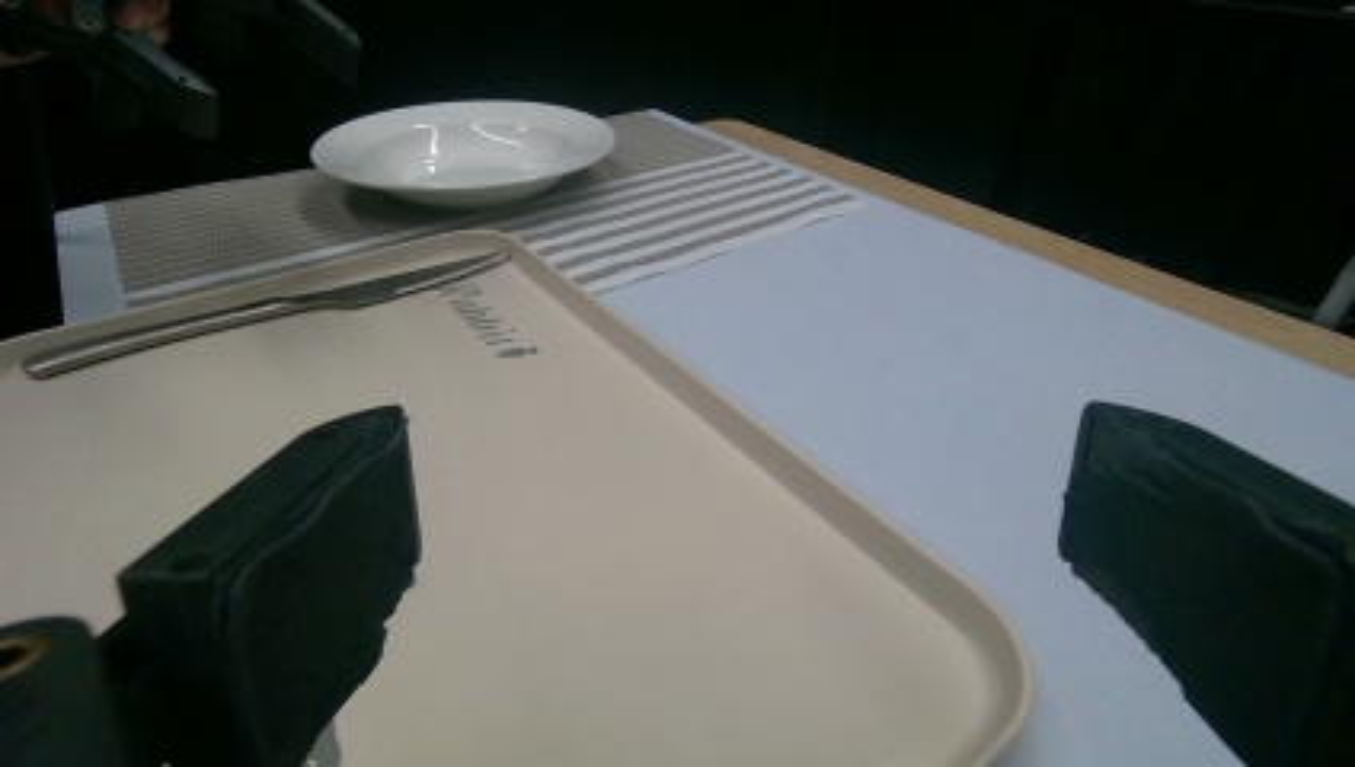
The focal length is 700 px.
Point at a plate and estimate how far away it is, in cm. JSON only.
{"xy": [464, 154], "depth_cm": 54.8}
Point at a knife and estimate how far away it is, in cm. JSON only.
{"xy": [71, 356], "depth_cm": 32.2}
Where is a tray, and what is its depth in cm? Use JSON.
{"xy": [669, 608], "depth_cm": 21.9}
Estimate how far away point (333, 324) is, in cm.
35.6
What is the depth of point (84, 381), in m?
0.31
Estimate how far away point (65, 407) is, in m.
0.29
